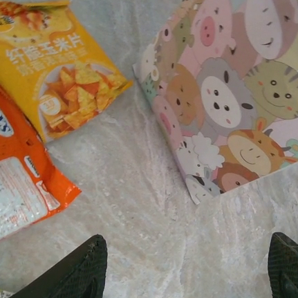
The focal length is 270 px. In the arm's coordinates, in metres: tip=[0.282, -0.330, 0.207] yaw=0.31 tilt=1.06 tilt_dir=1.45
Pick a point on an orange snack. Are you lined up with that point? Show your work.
Orange snack: pixel (5, 175)
Going straight down, the gripper lands at: (55, 268)
Gap right in the image ~ -0.057 m
Gap up in the image ~ 0.070 m
Image right, in the arm's axes = (cos(yaw), sin(yaw)) = (cos(0.31), sin(0.31)) = (0.952, 0.305)
Image up, in the arm's axes = (-sin(yaw), cos(yaw)) = (-0.305, 0.952)
Move = gap right * image right + gap up * image up = -0.057 * (0.952, 0.305) + 0.070 * (-0.305, 0.952) = (-0.076, 0.049) m
New position = tip + move = (0.282, -0.330) + (-0.076, 0.049) = (0.206, -0.281) m
Length of the move = sqrt((-0.076)**2 + 0.049**2) = 0.090 m
Lined up (within 0.02 m)? 0.090 >= 0.02, so no
